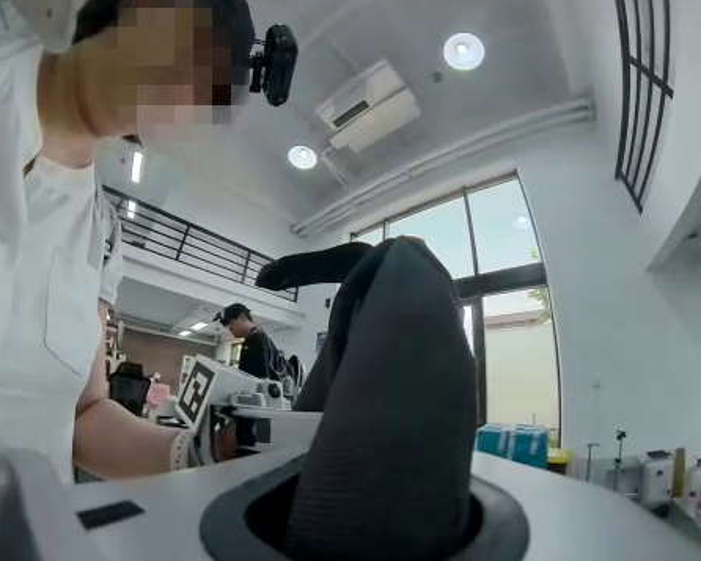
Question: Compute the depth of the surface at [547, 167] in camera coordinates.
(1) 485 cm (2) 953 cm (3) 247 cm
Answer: (3) 247 cm

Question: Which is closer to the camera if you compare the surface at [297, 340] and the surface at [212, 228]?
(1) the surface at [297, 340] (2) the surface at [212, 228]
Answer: (2) the surface at [212, 228]

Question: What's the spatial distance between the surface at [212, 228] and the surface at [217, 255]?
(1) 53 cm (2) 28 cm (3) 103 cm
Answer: (1) 53 cm

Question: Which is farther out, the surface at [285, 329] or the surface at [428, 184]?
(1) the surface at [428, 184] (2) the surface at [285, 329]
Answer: (2) the surface at [285, 329]

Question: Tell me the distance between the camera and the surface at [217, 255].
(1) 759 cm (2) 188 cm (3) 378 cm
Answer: (3) 378 cm

